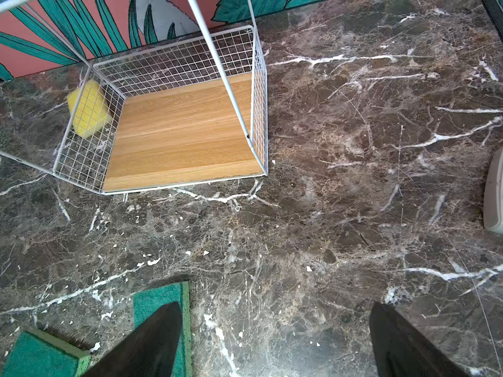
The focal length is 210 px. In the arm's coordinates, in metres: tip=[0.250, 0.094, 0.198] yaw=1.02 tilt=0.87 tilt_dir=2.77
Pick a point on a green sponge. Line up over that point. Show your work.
Green sponge: at (42, 355)
Where the gripper would land: (304, 296)
Error right in the image ≈ -0.360 m
Error up in the image ≈ -0.073 m
Image right, in the arm's axes = (cos(yaw), sin(yaw)) = (cos(1.02), sin(1.02)) = (0.523, 0.852)
Image up, in the arm's axes = (-sin(yaw), cos(yaw)) = (-0.852, 0.523)
Move = error right × image right + error up × image up = -0.360 × (0.523, 0.852) + (-0.073) × (-0.852, 0.523) = (-0.126, -0.345) m
New position = tip + move = (0.250, 0.094) + (-0.126, -0.345) = (0.124, -0.251) m
Length of the move = √((-0.126)² + (-0.345)²) = 0.367 m
Lined up before the move (within 0.02 m)? 0.367 ≥ 0.02, so no
